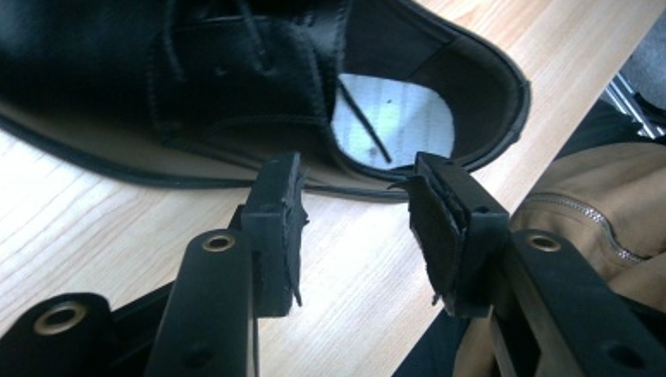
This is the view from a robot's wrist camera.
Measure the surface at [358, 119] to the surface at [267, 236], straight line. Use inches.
6.4 in
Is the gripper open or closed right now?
It is open.
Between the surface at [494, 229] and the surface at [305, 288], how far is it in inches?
6.3 in
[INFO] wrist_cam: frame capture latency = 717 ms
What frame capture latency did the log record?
The log recorded a frame capture latency of 717 ms.
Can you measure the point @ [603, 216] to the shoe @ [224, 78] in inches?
10.6 in
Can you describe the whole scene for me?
A black lace-up shoe with a pale insole lies on a light wood-grain surface, with two dark gripper jaws in front of it. At the right, beyond the edge of the surface, there is some brown fabric with a zip and some dark material.
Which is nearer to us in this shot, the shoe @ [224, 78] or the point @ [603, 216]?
the shoe
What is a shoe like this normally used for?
It is worn on the foot to protect it, often as part of a smart outfit.
